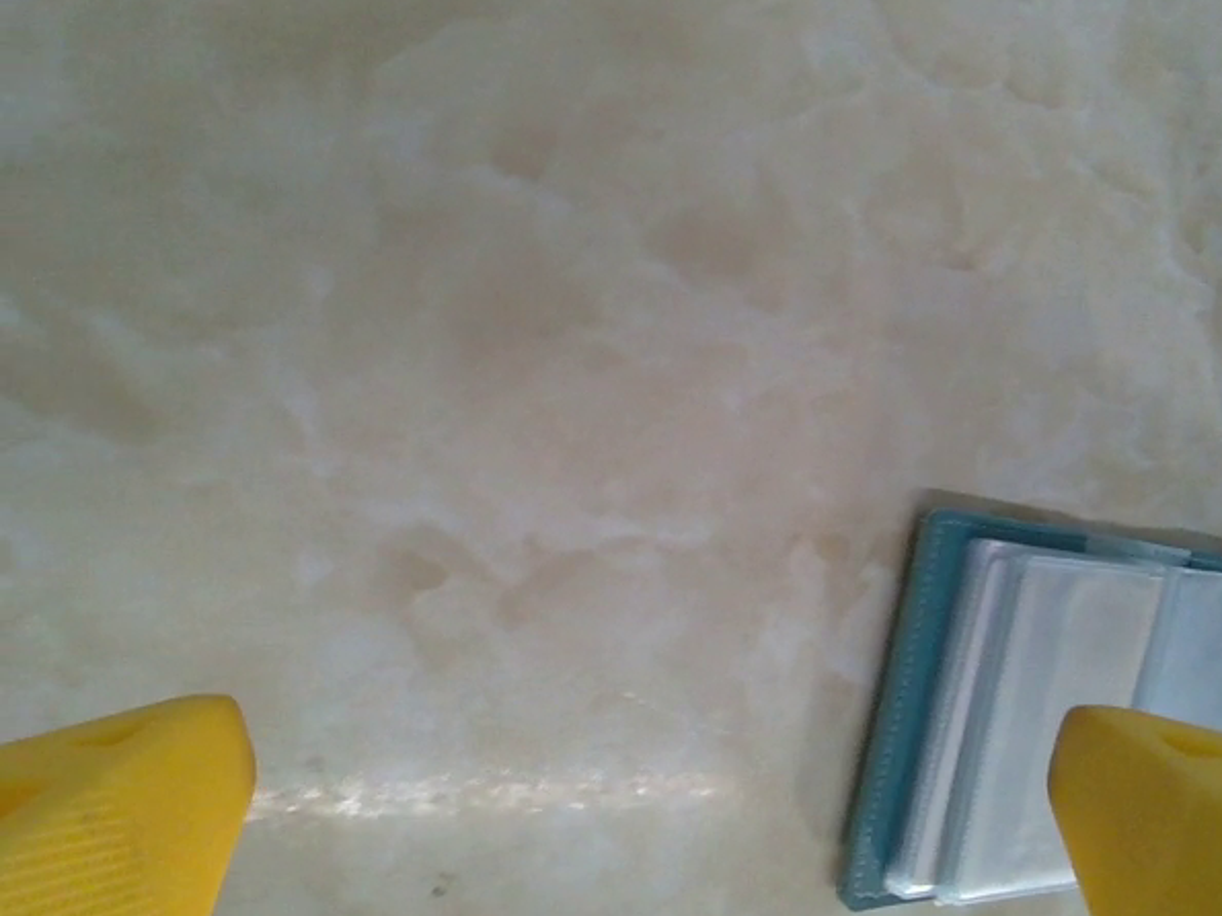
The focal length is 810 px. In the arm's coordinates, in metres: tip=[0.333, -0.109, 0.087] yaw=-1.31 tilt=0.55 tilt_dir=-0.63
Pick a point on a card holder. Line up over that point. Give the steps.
Card holder: at (993, 740)
Where the gripper would land: (489, 582)
Offset right in the picture ≈ 0.126 m
Offset up in the picture ≈ -0.052 m
Picture right, in the arm's axes = (cos(yaw), sin(yaw)) = (cos(-1.31), sin(-1.31)) = (0.258, -0.966)
Picture up, in the arm's axes = (-sin(yaw), cos(yaw)) = (0.966, 0.258)
Move = offset right · picture right + offset up · picture up = 0.126 · (0.258, -0.966) + (-0.052) · (0.966, 0.258) = (-0.018, -0.135) m
Goal = tip + move = (0.333, -0.109) + (-0.018, -0.135) = (0.315, -0.244) m
Distance to move = √((-0.018)² + (-0.135)²) = 0.136 m
Lined up to begin with (within 0.02 m)? 0.136 ≥ 0.02, so no
